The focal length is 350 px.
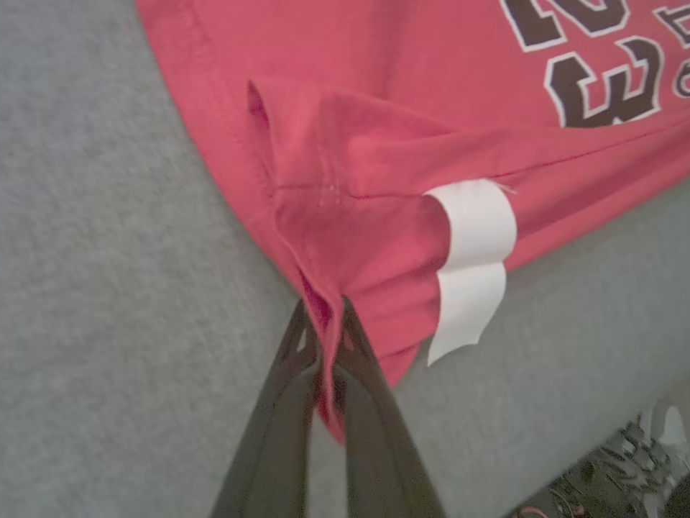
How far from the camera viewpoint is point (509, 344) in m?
0.147

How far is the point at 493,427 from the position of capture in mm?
146

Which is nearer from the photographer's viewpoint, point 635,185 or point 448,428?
point 448,428

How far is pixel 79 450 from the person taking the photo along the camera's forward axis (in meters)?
0.089

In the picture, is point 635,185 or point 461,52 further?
point 635,185

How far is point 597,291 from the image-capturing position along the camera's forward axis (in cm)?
16.7

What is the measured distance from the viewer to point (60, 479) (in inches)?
3.43

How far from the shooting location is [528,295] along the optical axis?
150mm

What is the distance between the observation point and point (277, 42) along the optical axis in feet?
0.376

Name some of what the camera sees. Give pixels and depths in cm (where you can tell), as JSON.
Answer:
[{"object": "red hem", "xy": [332, 273]}, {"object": "white label", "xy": [471, 252], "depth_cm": 11.5}]

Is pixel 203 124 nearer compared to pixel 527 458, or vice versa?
pixel 203 124

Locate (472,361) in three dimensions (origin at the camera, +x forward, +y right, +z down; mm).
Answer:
(139, 50, 40)

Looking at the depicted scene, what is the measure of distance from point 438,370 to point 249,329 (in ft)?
0.237

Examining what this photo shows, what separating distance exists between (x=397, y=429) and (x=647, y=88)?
20.8 centimetres

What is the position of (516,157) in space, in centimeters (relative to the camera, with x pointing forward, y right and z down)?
(13.2, 6.2, -3.7)

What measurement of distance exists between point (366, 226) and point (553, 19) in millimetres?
136

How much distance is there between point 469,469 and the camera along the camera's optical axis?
14.3cm

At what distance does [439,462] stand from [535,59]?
0.169 m
